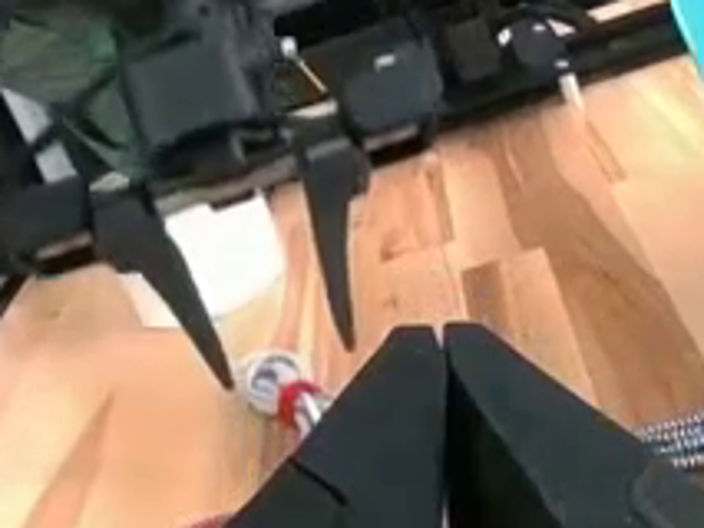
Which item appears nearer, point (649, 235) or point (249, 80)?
point (249, 80)

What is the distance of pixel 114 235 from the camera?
0.44 meters

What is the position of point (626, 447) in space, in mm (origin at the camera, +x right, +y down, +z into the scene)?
(20, 13, 78)

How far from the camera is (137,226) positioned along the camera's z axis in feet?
1.46

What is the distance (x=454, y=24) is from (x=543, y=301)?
0.983 feet

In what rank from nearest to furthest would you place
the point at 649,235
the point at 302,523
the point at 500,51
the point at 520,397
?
the point at 302,523
the point at 520,397
the point at 649,235
the point at 500,51

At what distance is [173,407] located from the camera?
1.720 ft

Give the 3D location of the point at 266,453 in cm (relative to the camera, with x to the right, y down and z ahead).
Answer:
(-3.6, 7.9, 46.2)

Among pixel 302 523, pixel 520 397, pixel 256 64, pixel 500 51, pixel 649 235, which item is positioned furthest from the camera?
pixel 500 51

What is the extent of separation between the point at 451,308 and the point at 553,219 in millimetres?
87

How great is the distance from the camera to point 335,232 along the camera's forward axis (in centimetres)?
44.1

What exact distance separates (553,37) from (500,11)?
42 mm

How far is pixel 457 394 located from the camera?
0.293 ft

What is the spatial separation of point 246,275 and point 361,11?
519 millimetres

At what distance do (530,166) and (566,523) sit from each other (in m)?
0.57

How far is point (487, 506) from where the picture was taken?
8.4cm

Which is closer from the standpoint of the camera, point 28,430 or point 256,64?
point 256,64

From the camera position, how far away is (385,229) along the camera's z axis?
62.4cm

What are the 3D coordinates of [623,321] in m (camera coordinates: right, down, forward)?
(0.115, 0.024, 0.458)

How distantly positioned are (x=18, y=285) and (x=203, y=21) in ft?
1.35

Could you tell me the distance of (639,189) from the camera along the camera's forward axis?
0.56 metres

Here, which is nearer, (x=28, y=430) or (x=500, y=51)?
(x=28, y=430)

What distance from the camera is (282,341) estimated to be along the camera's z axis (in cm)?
54.9
